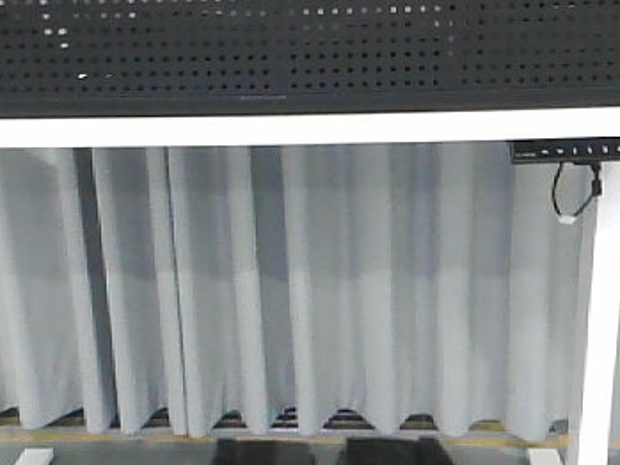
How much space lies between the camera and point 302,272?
1775mm

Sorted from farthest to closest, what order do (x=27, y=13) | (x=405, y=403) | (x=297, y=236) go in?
(x=405, y=403), (x=297, y=236), (x=27, y=13)

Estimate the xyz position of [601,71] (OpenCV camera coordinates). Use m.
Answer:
(0.324, -0.179, 0.987)

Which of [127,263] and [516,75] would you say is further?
[127,263]

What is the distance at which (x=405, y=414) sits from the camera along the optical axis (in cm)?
191.2

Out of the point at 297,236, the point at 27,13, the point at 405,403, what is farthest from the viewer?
the point at 405,403

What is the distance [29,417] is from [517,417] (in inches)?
42.11

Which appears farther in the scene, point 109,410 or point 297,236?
point 109,410

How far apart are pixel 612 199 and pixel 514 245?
1.652ft

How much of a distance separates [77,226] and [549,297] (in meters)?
0.966

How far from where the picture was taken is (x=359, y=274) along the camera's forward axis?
1791mm

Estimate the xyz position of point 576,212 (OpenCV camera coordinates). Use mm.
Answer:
(347, -26, 1145)

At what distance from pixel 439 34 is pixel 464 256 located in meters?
0.842

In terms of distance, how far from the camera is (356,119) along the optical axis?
994mm

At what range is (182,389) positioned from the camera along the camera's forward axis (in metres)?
1.877

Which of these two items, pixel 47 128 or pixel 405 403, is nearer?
pixel 47 128

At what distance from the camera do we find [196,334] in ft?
6.014

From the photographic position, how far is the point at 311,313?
1811mm

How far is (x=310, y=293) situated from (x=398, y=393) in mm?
301

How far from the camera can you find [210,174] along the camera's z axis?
1.748m

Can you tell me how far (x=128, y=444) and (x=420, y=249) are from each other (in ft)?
2.534

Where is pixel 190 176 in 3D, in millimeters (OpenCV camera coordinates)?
(-234, -109, 1740)

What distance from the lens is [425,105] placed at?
1002 millimetres
